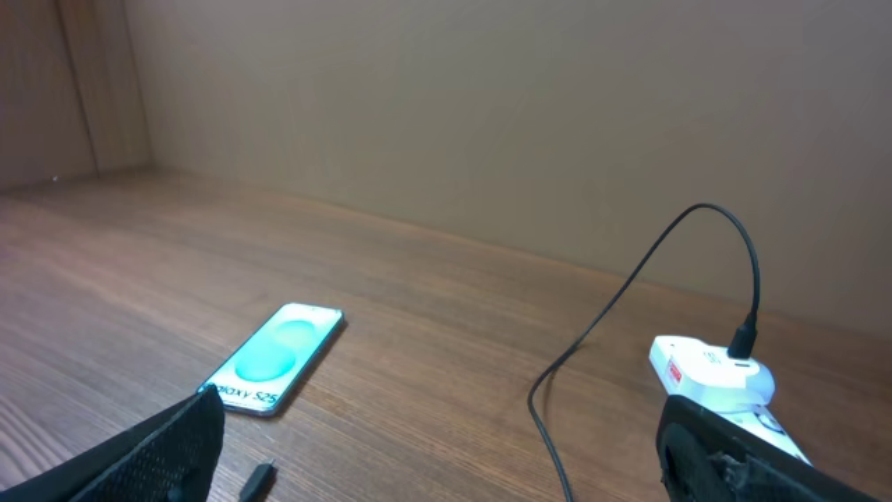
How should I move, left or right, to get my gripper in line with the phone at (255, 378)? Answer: Left!
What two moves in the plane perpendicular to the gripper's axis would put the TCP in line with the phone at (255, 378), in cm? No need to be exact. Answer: 15 cm left; 18 cm down.
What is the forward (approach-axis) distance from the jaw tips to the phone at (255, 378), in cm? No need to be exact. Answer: 22 cm forward.
